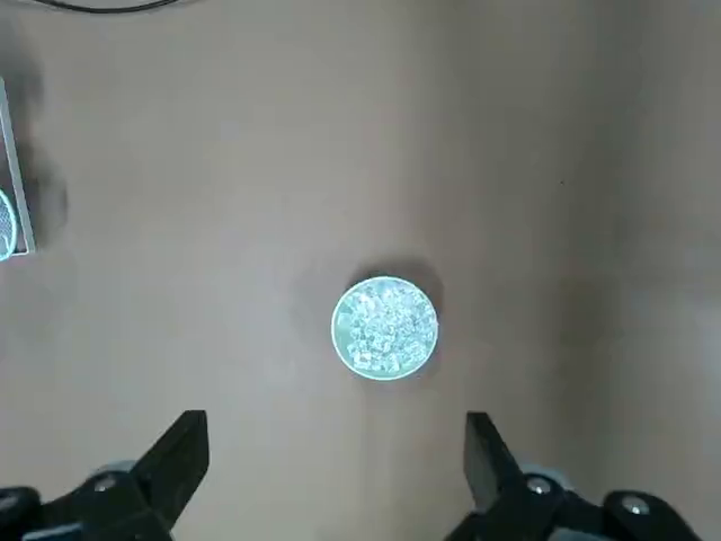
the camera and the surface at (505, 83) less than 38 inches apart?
Yep
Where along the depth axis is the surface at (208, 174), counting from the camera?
About 58.1 centimetres
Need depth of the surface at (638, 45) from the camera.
About 55.5 centimetres
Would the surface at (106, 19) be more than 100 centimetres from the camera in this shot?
Nope
